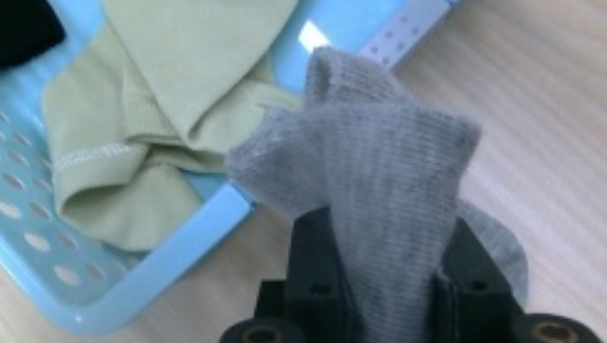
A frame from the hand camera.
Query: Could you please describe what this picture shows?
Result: A black gripper holds a piece of grey knitted fabric beside a light blue plastic basket containing pale green fabric and a black item, all on a light wood-grain surface.
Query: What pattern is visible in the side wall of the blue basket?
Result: Rows of rounded holes
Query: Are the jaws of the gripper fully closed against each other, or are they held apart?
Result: Held apart, with fabric between them
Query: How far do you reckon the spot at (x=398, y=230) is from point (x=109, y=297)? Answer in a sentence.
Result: They're about 4.0 inches apart.
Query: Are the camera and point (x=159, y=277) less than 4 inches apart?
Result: nope
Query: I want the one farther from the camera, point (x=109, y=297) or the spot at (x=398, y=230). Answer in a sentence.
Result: Point (x=109, y=297) is more distant.
